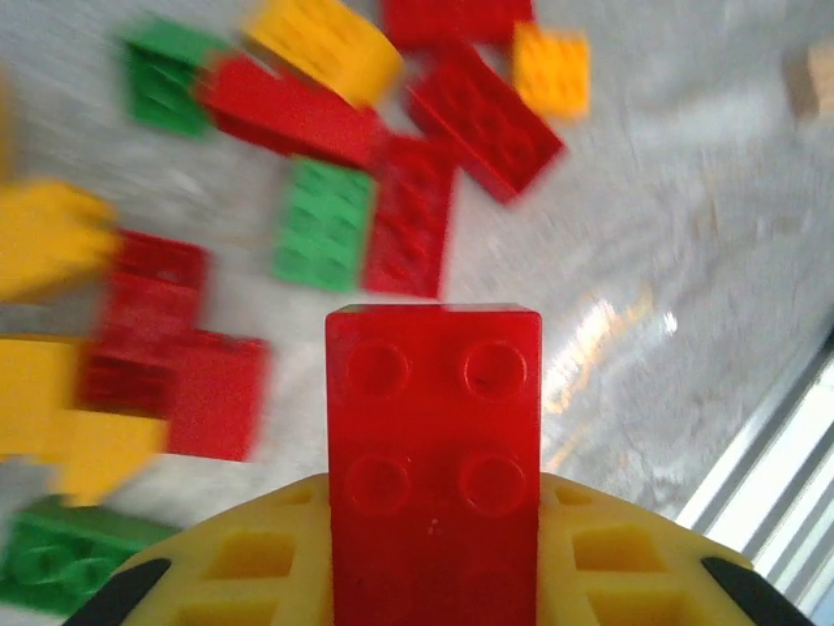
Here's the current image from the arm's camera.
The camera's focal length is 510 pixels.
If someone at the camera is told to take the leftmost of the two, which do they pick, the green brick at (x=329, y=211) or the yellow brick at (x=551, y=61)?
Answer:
the green brick
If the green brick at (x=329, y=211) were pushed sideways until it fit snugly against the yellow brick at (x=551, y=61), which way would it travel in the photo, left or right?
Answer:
right
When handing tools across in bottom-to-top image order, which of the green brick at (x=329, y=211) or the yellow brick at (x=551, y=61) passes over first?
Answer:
the green brick
